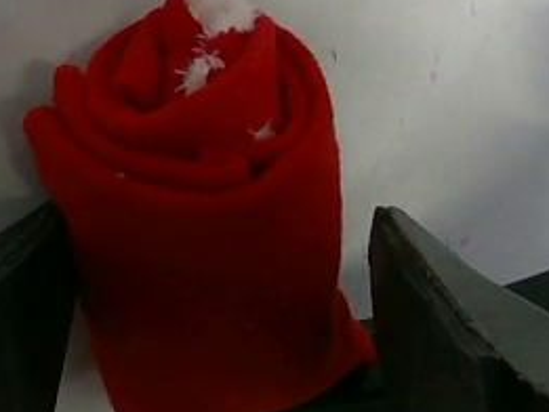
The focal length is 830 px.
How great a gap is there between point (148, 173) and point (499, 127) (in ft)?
0.45

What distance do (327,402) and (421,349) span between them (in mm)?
61

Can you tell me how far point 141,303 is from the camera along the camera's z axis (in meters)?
0.14

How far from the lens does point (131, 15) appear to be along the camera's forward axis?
0.491ft

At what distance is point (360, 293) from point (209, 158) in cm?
9.9

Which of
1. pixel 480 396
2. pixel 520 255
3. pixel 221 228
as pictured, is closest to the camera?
pixel 480 396

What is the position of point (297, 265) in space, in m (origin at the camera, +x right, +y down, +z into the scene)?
(0.004, 0.010, 0.141)

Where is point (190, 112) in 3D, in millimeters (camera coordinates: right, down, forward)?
(-13, -15, 127)

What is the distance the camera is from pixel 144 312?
0.474ft

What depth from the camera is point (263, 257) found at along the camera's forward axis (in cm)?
13.6

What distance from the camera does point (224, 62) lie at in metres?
0.13

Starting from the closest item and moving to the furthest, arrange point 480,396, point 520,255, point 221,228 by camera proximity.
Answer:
point 480,396 → point 221,228 → point 520,255

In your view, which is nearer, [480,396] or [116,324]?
[480,396]

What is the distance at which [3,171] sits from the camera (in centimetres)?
14.3

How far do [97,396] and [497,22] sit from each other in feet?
0.46

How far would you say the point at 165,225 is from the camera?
129mm

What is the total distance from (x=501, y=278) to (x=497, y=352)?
0.593 feet

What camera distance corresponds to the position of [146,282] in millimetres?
139

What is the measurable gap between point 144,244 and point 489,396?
6.8 centimetres

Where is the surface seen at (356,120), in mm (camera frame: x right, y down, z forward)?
(20, -21, 197)

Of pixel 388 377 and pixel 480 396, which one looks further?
pixel 388 377

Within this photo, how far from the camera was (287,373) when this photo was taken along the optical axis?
0.513 feet
